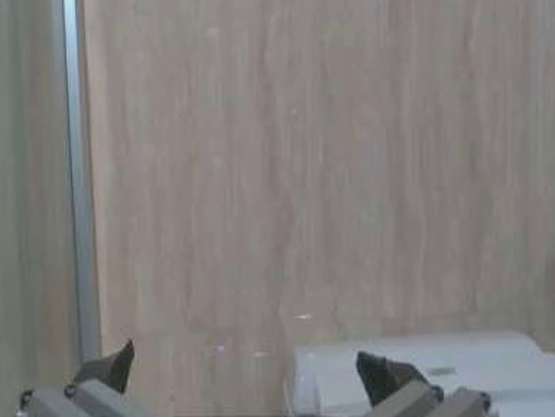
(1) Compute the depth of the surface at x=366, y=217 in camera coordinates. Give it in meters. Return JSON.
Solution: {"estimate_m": 0.973}
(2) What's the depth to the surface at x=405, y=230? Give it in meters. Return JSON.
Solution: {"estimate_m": 0.982}
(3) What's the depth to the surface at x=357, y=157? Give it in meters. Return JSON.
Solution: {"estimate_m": 0.963}
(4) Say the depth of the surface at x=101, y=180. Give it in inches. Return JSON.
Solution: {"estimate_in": 36.6}
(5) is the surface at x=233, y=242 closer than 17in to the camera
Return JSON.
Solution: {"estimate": false}
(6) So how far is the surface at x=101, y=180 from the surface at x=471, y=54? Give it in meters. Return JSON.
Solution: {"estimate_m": 0.765}
